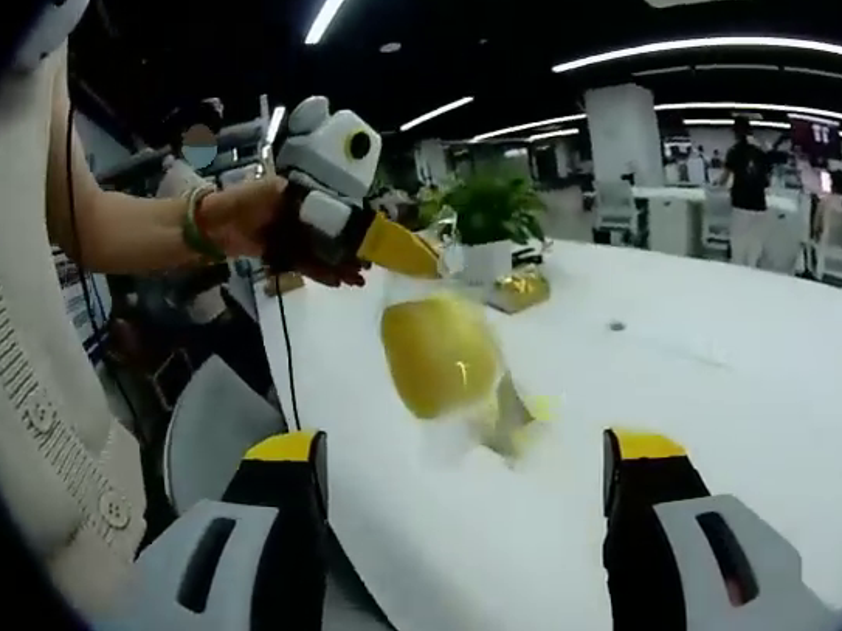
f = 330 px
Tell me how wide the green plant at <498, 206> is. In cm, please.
It measures about 18.6 centimetres.
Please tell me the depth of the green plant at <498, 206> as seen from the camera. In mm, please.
866 millimetres or so.
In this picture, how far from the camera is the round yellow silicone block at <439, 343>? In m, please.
I'd estimate 0.179 metres.
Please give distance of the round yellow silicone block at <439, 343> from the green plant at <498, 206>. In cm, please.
About 74.1 centimetres apart.
